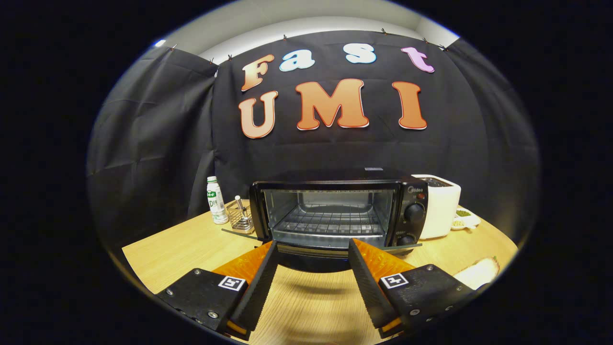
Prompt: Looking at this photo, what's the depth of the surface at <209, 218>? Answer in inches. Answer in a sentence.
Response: The surface at <209, 218> sits 18.2 inches from the camera.

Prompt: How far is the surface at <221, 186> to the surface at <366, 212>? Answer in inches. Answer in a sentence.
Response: As the crow flies, the surface at <221, 186> to the surface at <366, 212> is 35.9 inches.

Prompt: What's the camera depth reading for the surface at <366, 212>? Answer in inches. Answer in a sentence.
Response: Measured from the camera, the surface at <366, 212> is 15.5 inches away.

